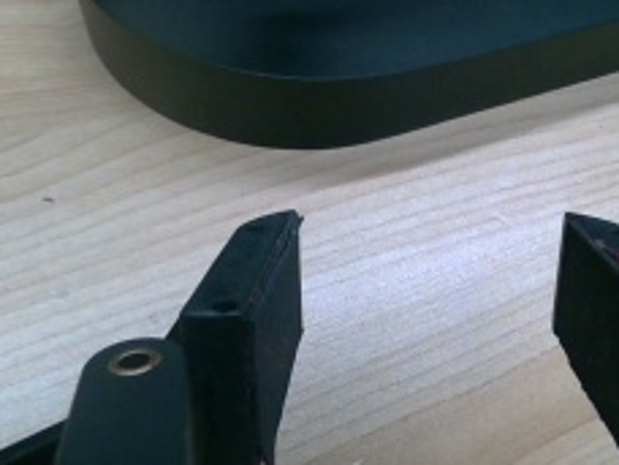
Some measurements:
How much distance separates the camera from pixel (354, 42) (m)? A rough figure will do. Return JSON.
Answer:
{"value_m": 0.22}
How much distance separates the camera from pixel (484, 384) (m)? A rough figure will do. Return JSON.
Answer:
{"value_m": 0.15}
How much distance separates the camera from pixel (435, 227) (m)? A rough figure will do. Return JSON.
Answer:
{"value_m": 0.17}
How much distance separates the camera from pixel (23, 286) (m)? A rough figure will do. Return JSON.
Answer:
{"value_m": 0.16}
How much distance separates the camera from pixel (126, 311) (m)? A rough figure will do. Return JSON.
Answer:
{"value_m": 0.16}
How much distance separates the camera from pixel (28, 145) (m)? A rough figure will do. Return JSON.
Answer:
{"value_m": 0.18}
